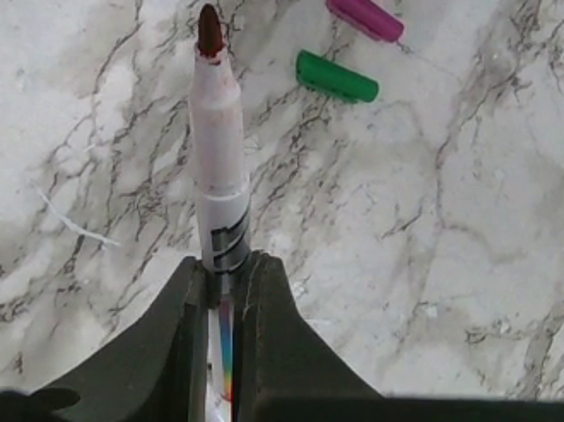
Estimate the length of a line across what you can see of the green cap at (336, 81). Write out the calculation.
Real span: about 4.1 cm
Edges: (296, 64), (374, 98)
Apparent span = sqrt((374 - 296)^2 + (98 - 64)^2) = 85 px
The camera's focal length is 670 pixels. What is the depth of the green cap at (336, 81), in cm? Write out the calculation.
Depth = focal length * real span / apparent span = 670 * 4.1 / 85 = 32.3 cm
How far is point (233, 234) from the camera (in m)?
0.123
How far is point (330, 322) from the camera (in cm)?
30.7
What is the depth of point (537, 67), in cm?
36.8
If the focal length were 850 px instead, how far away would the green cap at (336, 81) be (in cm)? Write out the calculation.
Depth = focal length * real span / apparent span = 850 * 4.1 / 85 = 41.0 cm
